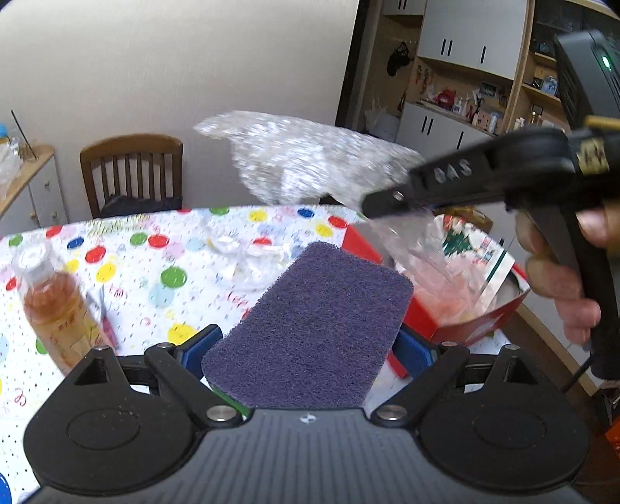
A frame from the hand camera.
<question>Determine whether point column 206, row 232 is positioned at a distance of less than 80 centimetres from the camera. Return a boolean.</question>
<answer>true</answer>
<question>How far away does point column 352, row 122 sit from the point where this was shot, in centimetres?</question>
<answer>around 291.1 centimetres</answer>
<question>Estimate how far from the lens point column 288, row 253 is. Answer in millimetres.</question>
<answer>around 513 millimetres</answer>
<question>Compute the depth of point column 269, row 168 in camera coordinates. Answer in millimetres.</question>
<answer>around 191 millimetres</answer>
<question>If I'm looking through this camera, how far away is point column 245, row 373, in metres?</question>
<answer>around 0.107 metres</answer>
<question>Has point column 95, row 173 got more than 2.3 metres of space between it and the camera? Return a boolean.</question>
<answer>false</answer>
